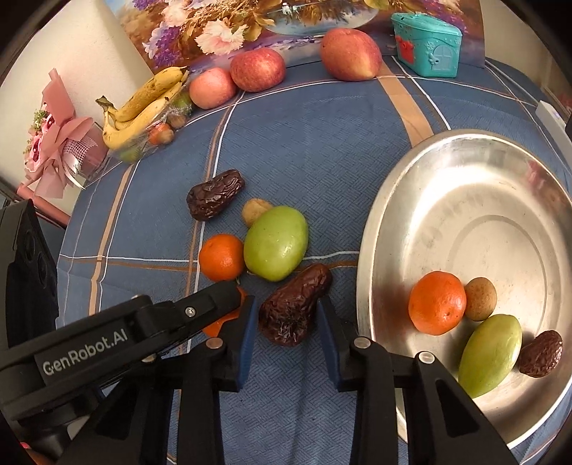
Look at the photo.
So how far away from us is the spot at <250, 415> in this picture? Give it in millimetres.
About 124 mm.

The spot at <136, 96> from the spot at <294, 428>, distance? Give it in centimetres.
About 46.1 cm.

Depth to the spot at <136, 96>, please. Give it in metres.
About 0.232 m.

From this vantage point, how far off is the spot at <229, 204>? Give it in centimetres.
About 19.3 cm.

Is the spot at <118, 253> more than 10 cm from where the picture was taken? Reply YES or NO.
YES.

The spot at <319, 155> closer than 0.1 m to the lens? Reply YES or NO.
NO.

